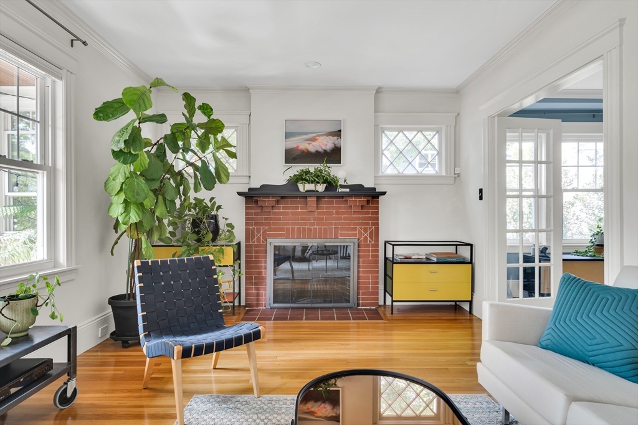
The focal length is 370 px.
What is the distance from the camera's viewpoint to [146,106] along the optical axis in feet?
8.51

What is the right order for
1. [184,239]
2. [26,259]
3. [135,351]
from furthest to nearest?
1. [184,239]
2. [135,351]
3. [26,259]

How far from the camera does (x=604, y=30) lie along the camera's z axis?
222 cm

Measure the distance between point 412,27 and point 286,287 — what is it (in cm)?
292

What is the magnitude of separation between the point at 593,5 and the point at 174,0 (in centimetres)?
276

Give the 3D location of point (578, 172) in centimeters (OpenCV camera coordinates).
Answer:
(328, -51, 467)

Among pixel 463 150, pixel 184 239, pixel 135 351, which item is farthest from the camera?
pixel 463 150

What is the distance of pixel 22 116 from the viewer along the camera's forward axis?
2471 mm

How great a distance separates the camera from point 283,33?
3053mm

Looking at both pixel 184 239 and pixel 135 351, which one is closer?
pixel 135 351

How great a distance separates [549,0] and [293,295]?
3.52 meters

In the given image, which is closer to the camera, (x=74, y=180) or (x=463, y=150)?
(x=74, y=180)

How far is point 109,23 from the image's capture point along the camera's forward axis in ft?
9.50

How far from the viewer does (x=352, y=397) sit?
150 cm

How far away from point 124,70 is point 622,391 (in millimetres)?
4326

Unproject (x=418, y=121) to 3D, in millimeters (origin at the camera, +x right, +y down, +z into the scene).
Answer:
(1216, -1114, 4492)

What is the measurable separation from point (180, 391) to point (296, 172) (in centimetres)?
285

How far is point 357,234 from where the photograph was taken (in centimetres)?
434

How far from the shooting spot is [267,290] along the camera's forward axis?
14.0ft

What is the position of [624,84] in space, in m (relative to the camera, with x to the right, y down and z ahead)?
(1.73, -0.72, 2.09)

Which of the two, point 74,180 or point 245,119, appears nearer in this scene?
point 74,180

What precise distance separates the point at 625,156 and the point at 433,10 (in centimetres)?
159

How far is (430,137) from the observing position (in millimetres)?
4602
